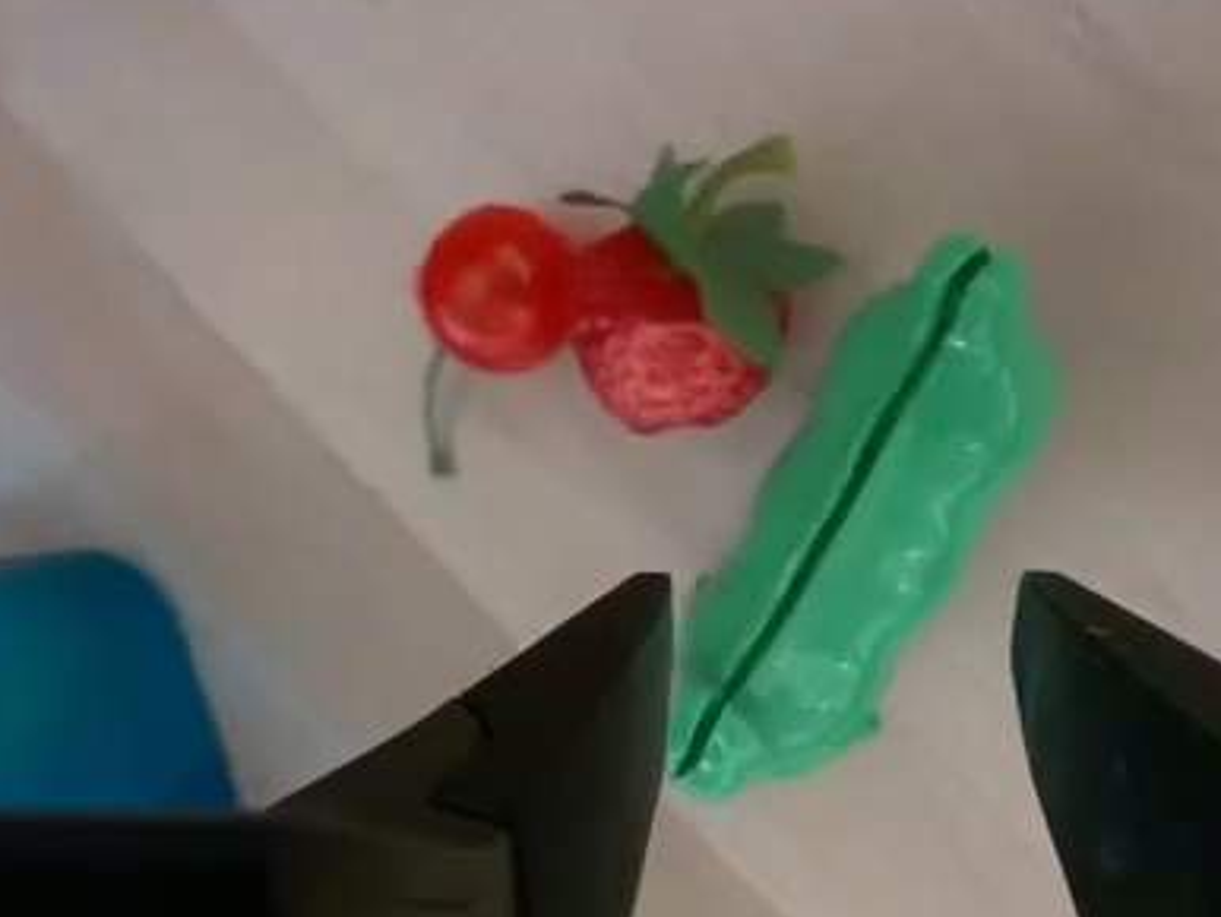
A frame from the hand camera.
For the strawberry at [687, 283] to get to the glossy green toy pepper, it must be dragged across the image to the right.
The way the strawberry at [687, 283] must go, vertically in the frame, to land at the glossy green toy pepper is down.
